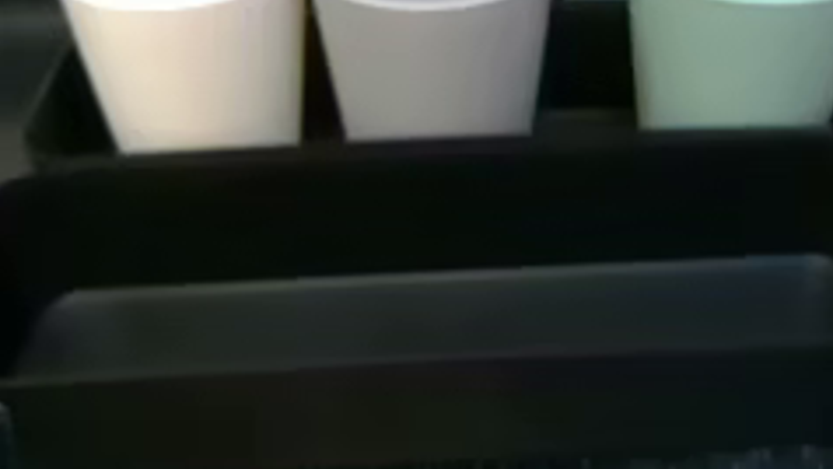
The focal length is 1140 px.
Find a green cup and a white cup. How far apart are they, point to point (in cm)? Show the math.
Green cup: pixel (712, 54), depth: about 32.0 cm
White cup: pixel (229, 54), depth: about 32.9 cm
Offset across the image: about 13.8 cm
Depth offset = 32.9 - 32.0 = 0.9 cm
Total distance = sqrt(offset across the image^2 + depth offset^2) = sqrt(13.8^2 + 0.9^2) = 13.8 cm
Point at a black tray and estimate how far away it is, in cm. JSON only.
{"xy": [673, 292], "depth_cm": 33.4}
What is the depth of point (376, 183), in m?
0.327
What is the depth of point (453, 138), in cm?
32.9
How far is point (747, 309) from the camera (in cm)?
32.8
